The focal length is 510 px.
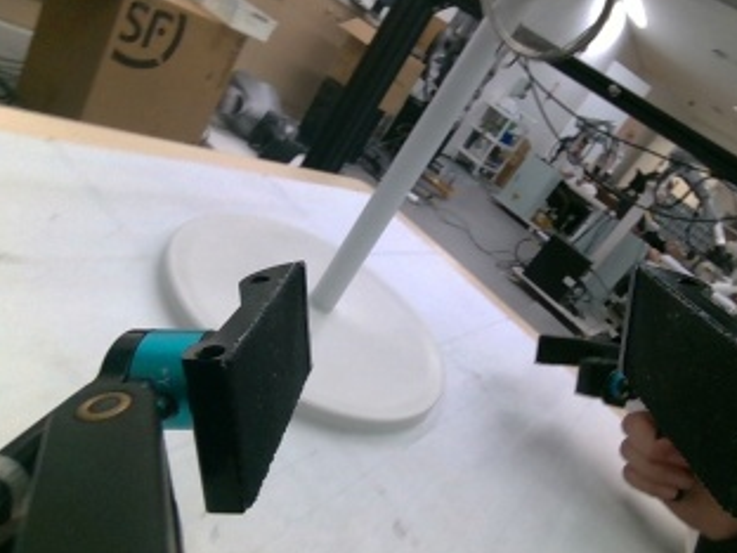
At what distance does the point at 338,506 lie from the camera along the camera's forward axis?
24.5cm

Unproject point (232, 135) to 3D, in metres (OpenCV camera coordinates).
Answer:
(-0.621, -0.652, 2.448)

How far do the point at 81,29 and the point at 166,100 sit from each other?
31.3cm

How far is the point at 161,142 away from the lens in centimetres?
51.3

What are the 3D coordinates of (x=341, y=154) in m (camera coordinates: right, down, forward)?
(-0.074, -0.352, 1.501)

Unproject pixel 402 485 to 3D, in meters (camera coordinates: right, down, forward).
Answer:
(0.019, 0.114, 0.279)

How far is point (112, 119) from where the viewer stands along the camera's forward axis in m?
1.72

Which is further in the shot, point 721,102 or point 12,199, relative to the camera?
point 721,102

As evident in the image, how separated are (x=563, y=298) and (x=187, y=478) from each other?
3126mm

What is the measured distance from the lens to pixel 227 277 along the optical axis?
33.1 cm

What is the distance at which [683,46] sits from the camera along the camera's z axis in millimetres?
4638

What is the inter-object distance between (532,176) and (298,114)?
8.218 feet

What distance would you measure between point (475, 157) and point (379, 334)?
519.4cm

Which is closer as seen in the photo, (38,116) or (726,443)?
(726,443)

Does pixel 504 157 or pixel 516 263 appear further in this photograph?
pixel 504 157

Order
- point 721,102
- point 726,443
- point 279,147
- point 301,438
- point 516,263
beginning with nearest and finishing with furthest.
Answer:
point 726,443 < point 301,438 < point 279,147 < point 516,263 < point 721,102

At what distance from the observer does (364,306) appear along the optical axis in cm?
40.2

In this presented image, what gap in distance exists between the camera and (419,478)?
29.1 centimetres

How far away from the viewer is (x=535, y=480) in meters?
0.35

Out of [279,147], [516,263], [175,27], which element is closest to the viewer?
[175,27]

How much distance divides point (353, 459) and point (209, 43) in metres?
1.85

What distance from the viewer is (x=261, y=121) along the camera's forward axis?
247.6 cm

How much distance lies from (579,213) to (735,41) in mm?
2167
